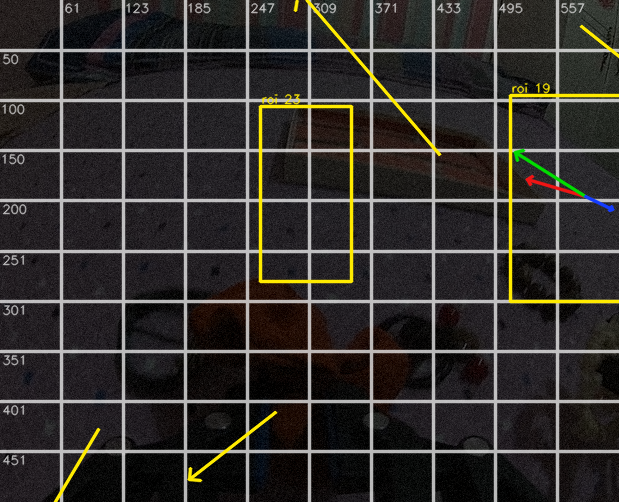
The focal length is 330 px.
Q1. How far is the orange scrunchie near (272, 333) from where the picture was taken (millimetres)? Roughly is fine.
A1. 91

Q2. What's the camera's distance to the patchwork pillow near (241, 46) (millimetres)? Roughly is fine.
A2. 956

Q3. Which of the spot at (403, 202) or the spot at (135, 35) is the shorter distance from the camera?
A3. spot at (403, 202)

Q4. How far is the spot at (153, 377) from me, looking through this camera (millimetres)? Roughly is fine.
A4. 155

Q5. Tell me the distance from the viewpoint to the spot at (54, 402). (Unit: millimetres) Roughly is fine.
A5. 127

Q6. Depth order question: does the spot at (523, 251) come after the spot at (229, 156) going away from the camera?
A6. Nope

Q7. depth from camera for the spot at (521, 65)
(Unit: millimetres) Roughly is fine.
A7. 1291

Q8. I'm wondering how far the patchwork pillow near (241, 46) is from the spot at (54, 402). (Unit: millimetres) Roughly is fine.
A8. 1145

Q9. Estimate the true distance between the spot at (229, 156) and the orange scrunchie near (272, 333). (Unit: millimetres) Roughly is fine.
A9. 339

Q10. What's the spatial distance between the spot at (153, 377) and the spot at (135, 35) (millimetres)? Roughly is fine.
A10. 1327

